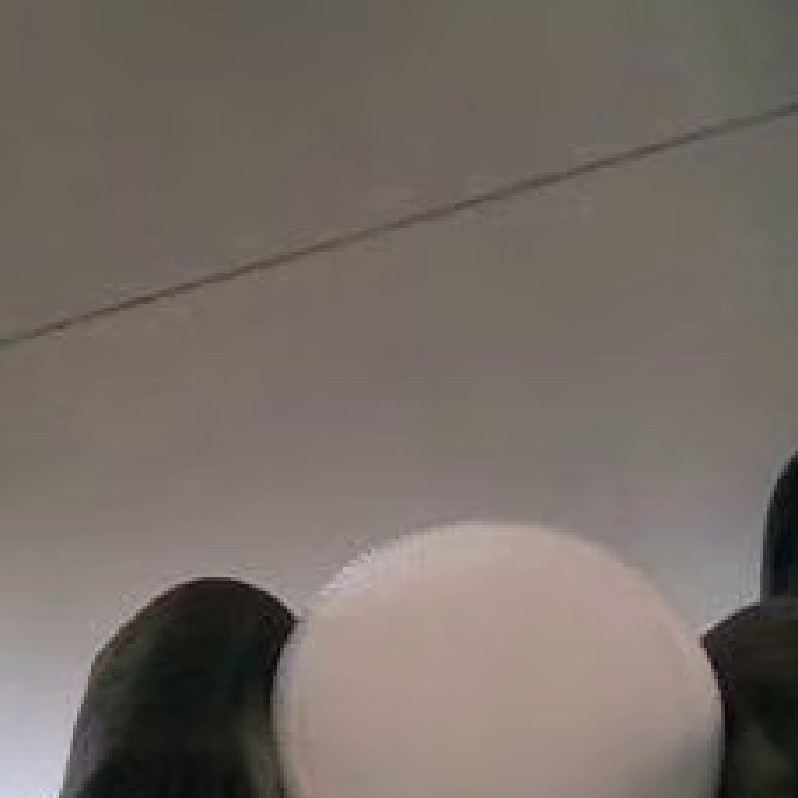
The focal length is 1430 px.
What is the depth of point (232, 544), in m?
0.670
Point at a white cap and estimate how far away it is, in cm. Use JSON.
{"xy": [498, 705], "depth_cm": 8.6}
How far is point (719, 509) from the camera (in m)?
0.631
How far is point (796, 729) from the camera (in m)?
0.080
